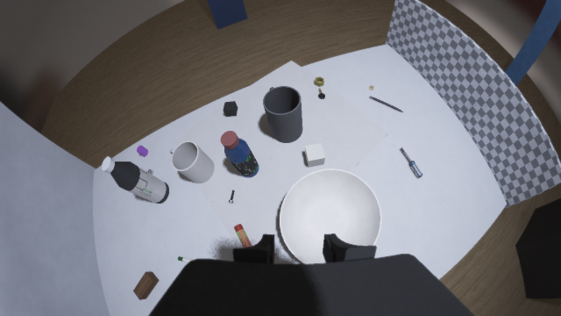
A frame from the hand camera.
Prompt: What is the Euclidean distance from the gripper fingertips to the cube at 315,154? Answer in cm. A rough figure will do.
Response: 30 cm

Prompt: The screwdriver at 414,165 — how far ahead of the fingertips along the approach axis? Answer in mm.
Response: 276 mm

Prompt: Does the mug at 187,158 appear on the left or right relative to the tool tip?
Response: left

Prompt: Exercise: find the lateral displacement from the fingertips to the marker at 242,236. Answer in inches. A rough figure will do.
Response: 4 in to the left

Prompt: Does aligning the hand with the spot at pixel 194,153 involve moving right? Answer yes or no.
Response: no

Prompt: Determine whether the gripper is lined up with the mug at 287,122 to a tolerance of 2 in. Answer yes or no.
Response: no

